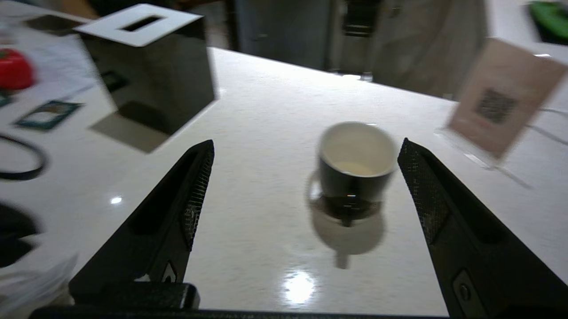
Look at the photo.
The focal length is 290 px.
> The point at (544, 64) to the point at (76, 87), how far in millimeters? Say it as you would aloud.
Seven hundred eighty-seven millimetres.
> Tell me which of the point at (219, 61) and the point at (298, 99) sits nearer to the lens.
The point at (298, 99).
> Is it the point at (230, 14) or the point at (76, 87) that's closer to the camera?
The point at (76, 87).
